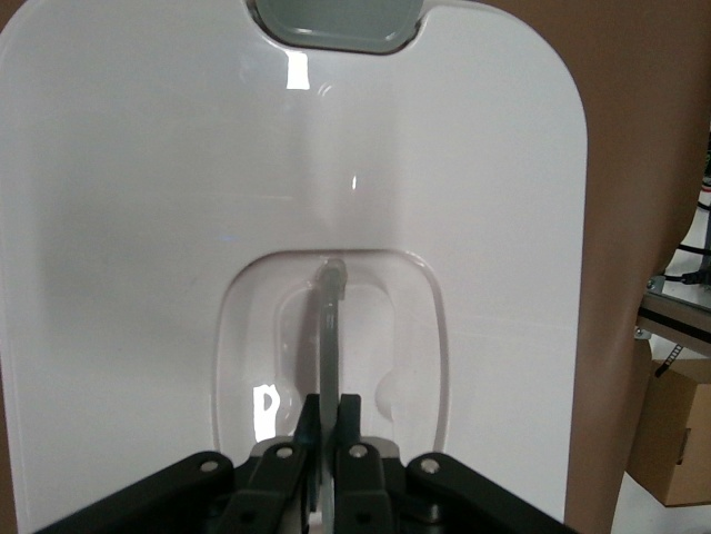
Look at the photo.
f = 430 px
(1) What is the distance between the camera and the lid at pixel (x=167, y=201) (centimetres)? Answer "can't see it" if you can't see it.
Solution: roughly 15.3 cm
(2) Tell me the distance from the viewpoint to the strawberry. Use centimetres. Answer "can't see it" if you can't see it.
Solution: can't see it
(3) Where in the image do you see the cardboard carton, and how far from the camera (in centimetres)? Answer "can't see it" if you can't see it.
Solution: (x=679, y=435), 51.5 cm
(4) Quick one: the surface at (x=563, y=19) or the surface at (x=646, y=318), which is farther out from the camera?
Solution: the surface at (x=646, y=318)
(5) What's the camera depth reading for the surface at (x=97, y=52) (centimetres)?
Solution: roughly 14.2 cm
